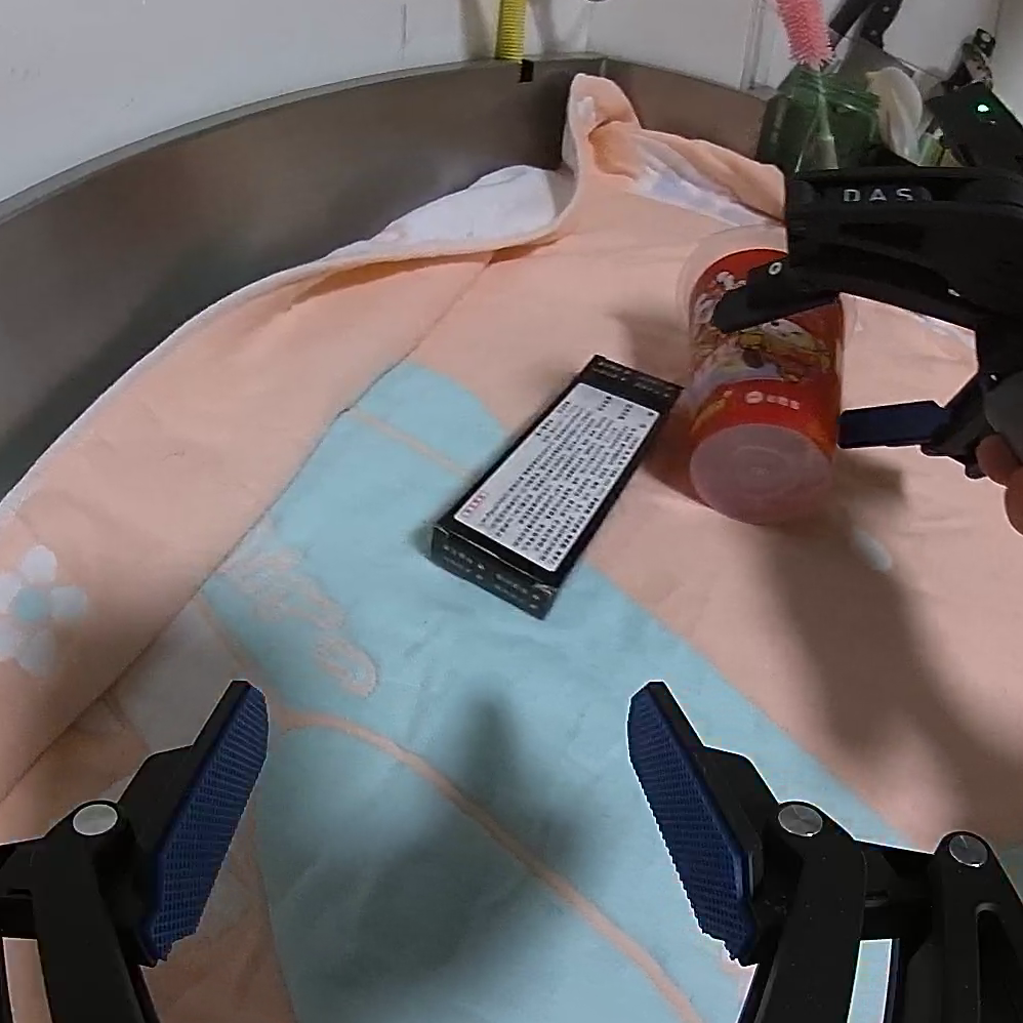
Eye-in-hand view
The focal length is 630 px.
If the arm reached for the image centre instead of the red paper cup, which way would it need to shift to reach the red paper cup, right or left? Answer: right
Would denying that the red paper cup is to the right of the steel backsplash be a mistake? Answer: yes
Would taping a card over the right half of the image leave the steel backsplash mostly uncovered? Answer: yes
